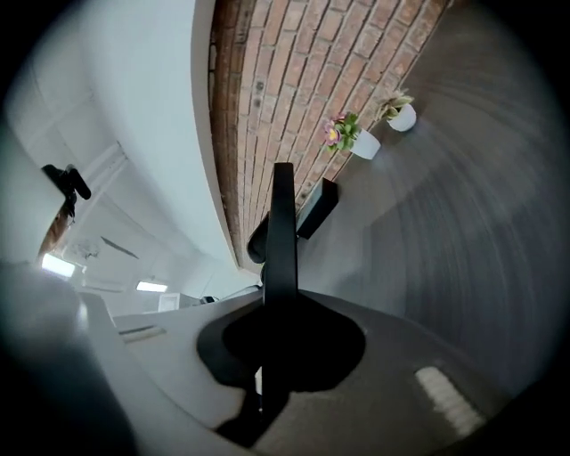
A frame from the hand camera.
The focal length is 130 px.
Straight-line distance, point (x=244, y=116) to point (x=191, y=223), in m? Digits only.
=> 1.618
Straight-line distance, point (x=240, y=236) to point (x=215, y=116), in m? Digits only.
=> 1.405
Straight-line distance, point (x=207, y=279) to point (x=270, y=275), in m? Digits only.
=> 4.184
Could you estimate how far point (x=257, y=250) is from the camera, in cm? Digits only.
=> 70.3
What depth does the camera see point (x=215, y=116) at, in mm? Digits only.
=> 509
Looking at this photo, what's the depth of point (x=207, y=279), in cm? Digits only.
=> 333.4
